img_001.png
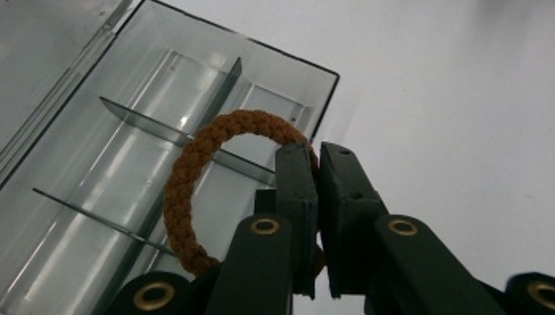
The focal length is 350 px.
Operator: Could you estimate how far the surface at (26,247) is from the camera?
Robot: About 18.8 cm.
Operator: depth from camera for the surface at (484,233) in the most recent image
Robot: 21.4 cm or so.
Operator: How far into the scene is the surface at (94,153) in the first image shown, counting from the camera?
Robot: About 20.8 cm.
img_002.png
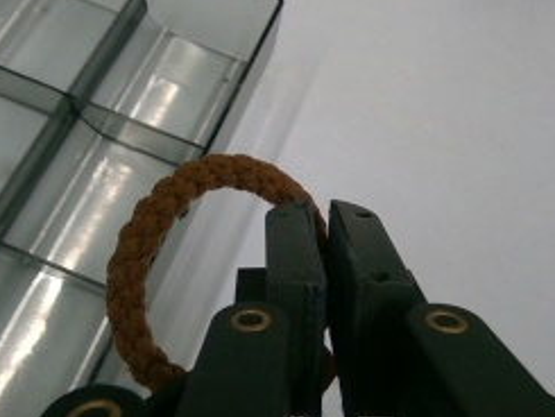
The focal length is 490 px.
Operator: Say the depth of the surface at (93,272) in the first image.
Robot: The surface at (93,272) in the first image sits about 18.7 cm away.
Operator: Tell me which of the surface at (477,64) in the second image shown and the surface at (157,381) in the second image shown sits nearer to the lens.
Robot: The surface at (157,381) in the second image shown is closest.
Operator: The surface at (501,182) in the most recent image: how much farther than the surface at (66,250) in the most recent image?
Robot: The surface at (501,182) in the most recent image is farther by 3.5 cm.
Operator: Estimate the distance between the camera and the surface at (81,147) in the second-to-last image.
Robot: It's roughly 20.4 cm from the lens.
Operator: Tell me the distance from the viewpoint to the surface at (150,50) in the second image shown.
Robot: Somewhere near 22.2 cm.
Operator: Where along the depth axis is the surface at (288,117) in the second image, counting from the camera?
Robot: About 22.1 cm from the camera.
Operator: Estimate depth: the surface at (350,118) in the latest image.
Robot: The surface at (350,118) in the latest image sits about 22.4 cm away.
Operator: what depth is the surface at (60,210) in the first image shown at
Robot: Somewhere near 19.6 cm.
